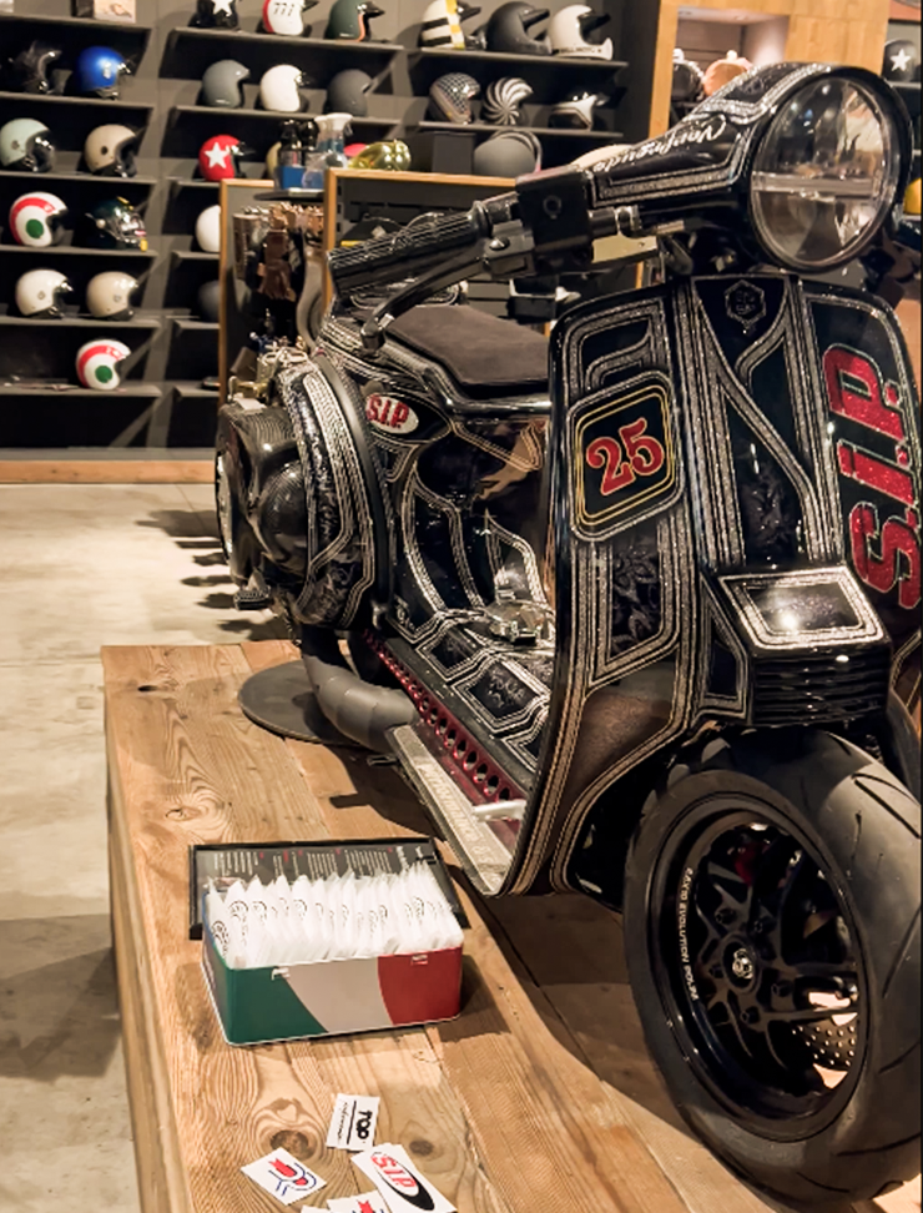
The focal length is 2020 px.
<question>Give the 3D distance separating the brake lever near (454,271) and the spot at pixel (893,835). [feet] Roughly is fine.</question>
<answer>around 2 feet</answer>
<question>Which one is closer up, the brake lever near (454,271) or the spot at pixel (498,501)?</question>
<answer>the brake lever near (454,271)</answer>
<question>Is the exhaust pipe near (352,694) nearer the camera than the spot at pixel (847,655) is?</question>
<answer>no</answer>
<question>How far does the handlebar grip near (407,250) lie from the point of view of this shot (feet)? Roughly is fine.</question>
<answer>around 5 feet</answer>
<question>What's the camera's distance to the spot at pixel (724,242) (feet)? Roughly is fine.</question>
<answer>around 5 feet</answer>
